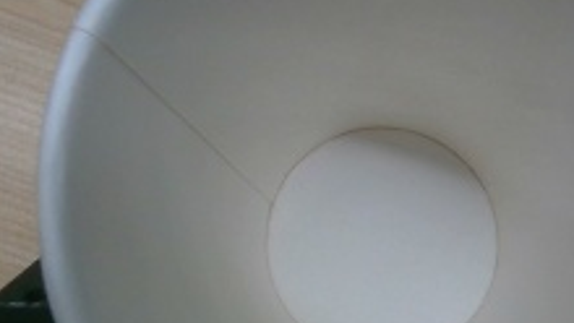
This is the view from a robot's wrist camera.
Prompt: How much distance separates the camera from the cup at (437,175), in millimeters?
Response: roughly 135 millimeters

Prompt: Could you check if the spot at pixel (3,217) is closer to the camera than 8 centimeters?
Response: no

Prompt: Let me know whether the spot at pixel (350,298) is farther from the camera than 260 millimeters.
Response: no

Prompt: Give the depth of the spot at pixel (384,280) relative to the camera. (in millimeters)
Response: roughly 131 millimeters

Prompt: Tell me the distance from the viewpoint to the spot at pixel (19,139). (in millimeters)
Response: roughly 162 millimeters

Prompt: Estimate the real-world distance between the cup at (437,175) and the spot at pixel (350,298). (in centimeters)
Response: roughly 3.6 centimeters

